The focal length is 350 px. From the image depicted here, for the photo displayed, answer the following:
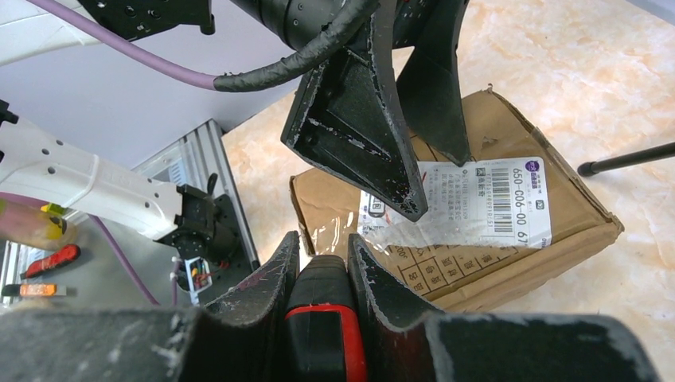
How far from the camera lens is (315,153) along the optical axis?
0.190 m

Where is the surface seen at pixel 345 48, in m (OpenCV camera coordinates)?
(0.003, -0.065, 0.154)

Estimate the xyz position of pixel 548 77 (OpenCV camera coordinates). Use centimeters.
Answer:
(32.0, -17.6, 51.7)

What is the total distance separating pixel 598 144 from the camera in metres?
0.451

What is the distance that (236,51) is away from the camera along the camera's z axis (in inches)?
25.83

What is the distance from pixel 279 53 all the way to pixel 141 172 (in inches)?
15.79

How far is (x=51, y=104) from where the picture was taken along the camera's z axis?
594 mm

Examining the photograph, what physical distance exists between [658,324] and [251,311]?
1.533 ft

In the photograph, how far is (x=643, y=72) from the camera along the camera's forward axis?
47.1 cm

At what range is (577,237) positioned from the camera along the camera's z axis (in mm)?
205

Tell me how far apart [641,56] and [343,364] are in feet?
2.084

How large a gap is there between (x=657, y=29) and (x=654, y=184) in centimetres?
25.0

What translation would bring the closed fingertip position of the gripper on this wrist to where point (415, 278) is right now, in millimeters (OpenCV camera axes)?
(56, 36, 81)

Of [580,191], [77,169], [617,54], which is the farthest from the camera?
[617,54]

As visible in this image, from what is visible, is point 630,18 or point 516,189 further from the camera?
point 630,18

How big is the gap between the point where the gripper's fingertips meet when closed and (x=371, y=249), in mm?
104

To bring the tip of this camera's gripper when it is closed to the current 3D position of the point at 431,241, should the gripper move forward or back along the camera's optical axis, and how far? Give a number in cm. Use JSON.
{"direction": "forward", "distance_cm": 9.0}

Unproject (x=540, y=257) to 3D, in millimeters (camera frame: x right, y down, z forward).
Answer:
(123, 39, 207)

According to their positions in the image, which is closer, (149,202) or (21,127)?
(21,127)

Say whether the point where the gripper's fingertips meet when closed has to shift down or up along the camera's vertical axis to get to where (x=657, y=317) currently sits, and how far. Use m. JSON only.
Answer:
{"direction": "down", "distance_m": 0.110}

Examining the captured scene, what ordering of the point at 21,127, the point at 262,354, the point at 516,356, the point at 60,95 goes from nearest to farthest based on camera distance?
the point at 516,356 → the point at 262,354 → the point at 21,127 → the point at 60,95

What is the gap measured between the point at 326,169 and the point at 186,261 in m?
0.506

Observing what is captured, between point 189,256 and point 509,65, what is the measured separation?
0.580 m

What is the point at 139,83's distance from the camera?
2.073 ft

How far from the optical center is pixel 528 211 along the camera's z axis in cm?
22.5

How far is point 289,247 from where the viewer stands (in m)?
0.122

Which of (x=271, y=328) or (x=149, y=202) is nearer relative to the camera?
(x=271, y=328)
